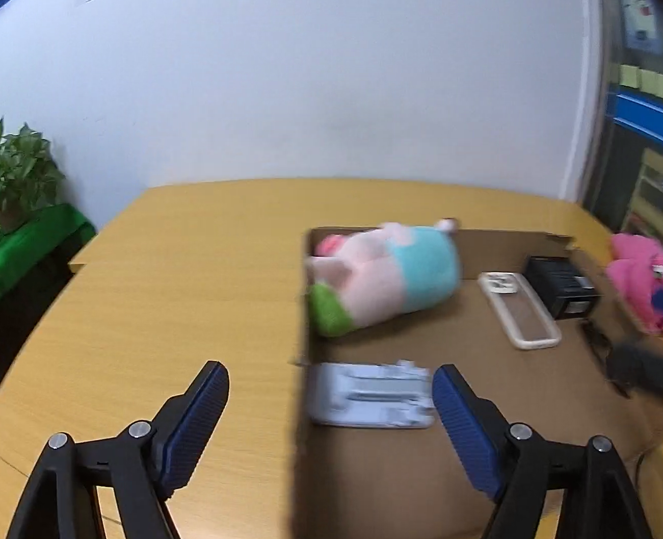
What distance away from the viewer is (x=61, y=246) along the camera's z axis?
2.462ft

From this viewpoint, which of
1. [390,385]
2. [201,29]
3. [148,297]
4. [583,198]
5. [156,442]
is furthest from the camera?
[583,198]

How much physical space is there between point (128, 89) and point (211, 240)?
55.4 centimetres

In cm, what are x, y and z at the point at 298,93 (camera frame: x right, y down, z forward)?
(-7.8, -42.7, 67.4)

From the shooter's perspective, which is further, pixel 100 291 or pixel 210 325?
pixel 100 291

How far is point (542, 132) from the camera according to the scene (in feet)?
2.35

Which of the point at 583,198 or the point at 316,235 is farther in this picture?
the point at 583,198

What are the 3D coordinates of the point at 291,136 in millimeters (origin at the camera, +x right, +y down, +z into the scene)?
(-100, -336, 740)

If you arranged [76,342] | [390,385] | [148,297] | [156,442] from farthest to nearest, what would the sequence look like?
[148,297] → [76,342] → [390,385] → [156,442]

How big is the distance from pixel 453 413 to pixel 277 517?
0.626ft

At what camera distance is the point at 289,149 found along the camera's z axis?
2.493 ft

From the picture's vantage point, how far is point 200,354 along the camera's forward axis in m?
0.32

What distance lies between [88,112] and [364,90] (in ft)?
2.57

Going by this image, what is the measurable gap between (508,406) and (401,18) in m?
0.80

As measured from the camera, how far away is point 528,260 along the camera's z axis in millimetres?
417

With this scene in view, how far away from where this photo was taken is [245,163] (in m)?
0.78

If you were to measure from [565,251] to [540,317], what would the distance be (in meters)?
0.15

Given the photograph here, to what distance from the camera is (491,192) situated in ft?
2.61

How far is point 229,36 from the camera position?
57.2cm

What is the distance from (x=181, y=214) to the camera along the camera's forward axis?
621 mm

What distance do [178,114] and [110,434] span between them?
29.46 inches

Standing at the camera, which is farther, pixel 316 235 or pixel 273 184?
pixel 273 184

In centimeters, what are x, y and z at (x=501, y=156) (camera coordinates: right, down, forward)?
(48.8, -32.8, 77.0)
